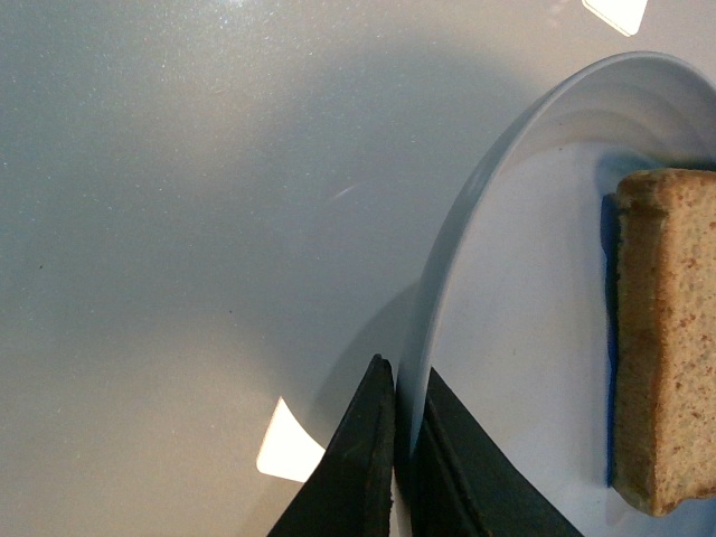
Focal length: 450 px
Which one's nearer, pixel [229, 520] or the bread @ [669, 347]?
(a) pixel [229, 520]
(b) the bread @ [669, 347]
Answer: (b)
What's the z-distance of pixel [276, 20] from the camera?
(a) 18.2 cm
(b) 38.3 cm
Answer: (a)
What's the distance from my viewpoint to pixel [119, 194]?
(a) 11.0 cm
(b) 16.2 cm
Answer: (b)
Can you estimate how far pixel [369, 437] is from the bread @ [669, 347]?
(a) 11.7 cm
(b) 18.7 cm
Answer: (a)
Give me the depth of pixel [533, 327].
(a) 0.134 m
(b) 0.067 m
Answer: (a)
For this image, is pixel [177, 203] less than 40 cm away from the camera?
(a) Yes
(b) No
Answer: (a)
